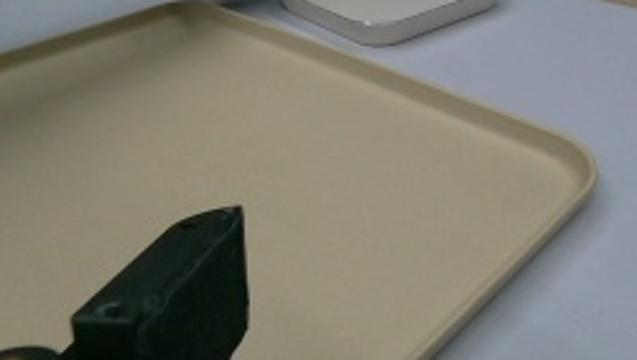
the depth at the surface at (182, 108)? Answer in cm. No need to be exact. Spell it out. thirty-five centimetres
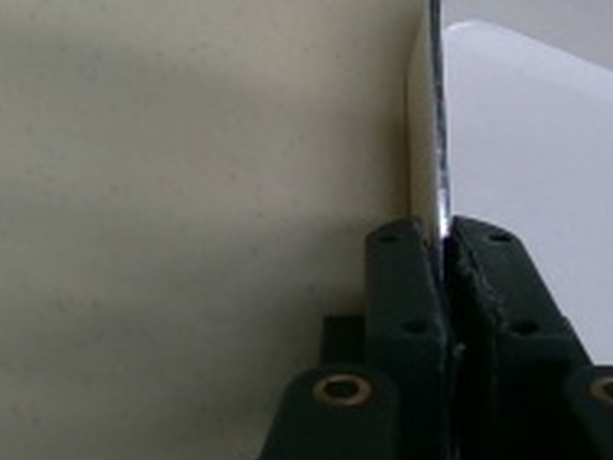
the depth at the surface at (298, 324)? Answer in cm. No need to be exact. Spell it out. eleven centimetres
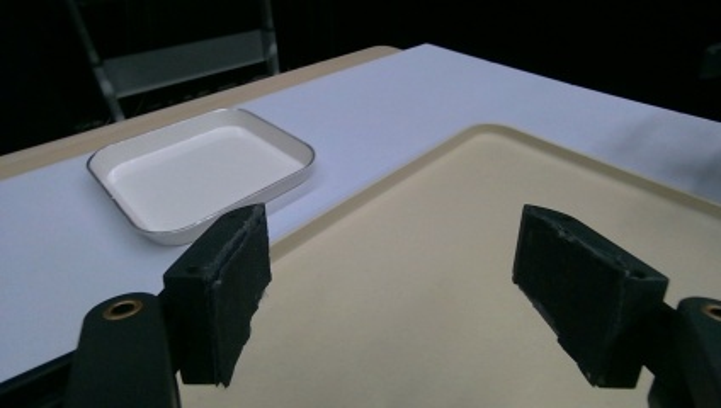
the depth at the surface at (281, 228)? Answer in cm. No need to be exact. Spell it out. twenty-eight centimetres
